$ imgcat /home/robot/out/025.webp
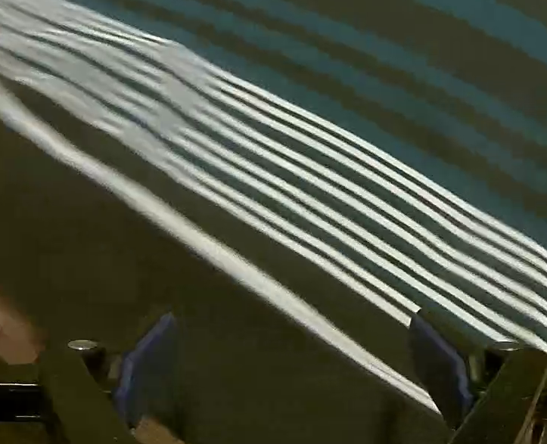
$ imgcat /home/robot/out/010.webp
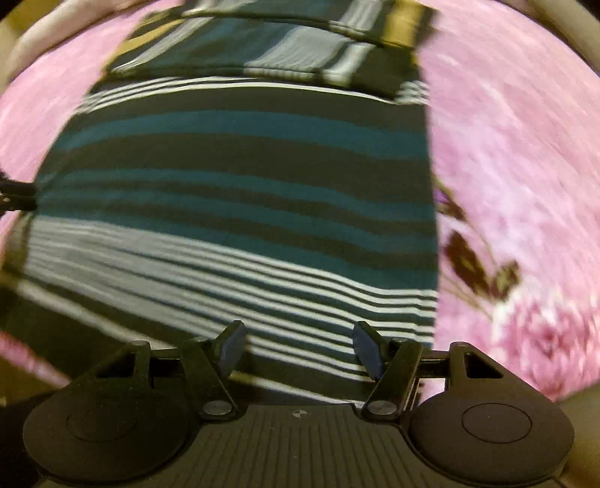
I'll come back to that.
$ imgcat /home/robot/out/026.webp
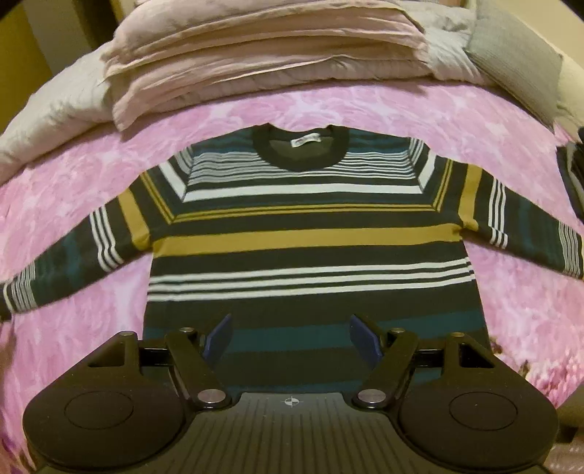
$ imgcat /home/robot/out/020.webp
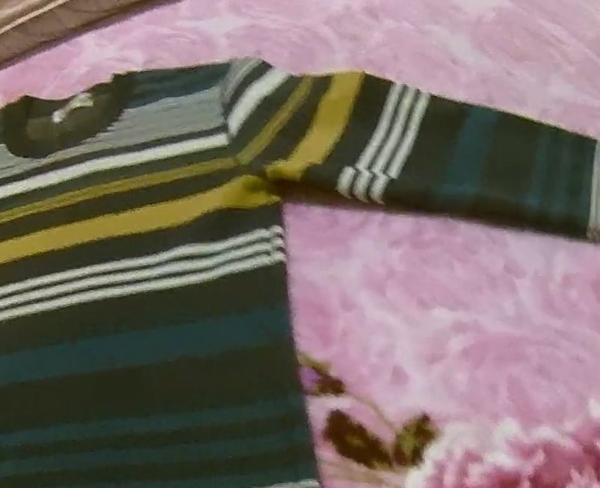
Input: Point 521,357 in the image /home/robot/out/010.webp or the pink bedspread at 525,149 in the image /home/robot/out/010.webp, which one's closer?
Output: point 521,357 in the image /home/robot/out/010.webp
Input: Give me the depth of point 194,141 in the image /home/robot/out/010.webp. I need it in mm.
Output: 228
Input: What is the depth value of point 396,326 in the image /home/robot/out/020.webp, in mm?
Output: 404
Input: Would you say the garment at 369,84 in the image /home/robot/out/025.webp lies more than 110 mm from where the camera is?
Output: yes
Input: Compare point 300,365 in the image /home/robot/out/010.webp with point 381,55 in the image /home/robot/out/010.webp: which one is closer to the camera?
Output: point 300,365 in the image /home/robot/out/010.webp
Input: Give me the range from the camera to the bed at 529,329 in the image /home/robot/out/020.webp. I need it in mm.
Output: 386
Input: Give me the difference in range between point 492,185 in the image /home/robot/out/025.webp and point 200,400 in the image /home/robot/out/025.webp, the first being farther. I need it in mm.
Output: 32
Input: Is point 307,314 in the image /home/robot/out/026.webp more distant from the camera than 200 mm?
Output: yes
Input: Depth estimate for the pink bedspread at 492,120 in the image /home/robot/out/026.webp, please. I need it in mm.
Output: 502
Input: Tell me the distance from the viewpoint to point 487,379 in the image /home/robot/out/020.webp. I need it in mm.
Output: 368
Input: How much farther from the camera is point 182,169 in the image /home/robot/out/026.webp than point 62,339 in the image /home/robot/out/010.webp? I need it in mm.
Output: 259
